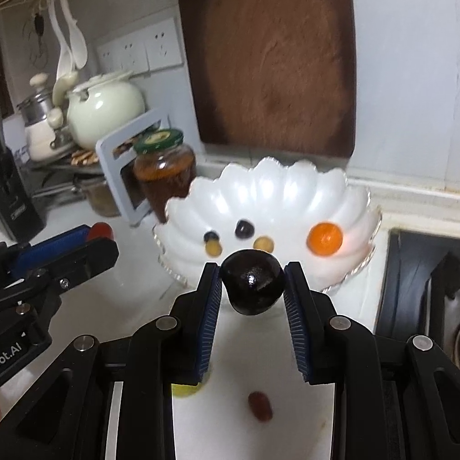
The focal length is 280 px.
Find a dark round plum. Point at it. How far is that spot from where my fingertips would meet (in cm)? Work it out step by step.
Where the fingertips would meet: at (254, 271), depth ~ 12.9 cm
Dark round plum: at (254, 282), depth ~ 11.0 cm
Forward = object depth - fingertip depth = 11.0 - 12.9 = -1.9 cm
Right of the fingertips ~ 0.0 cm
Down from the fingertips ~ -0.1 cm
Total distance = sqrt(forward**2 + right**2 + down**2) = sqrt((-1.9)**2 + 0.0**2 + (-0.1)**2) = 1.9 cm
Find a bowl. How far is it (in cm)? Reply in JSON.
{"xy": [353, 200], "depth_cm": 37.6}
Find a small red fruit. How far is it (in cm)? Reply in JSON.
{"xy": [259, 405], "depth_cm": 19.5}
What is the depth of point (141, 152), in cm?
39.0
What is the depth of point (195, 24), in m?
0.376
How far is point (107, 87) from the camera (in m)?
0.416
